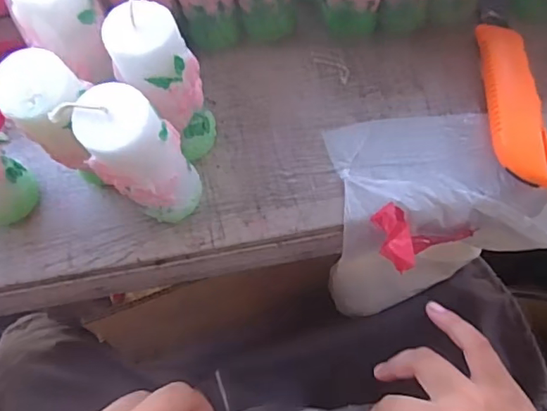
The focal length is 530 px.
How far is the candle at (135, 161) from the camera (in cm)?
30.2
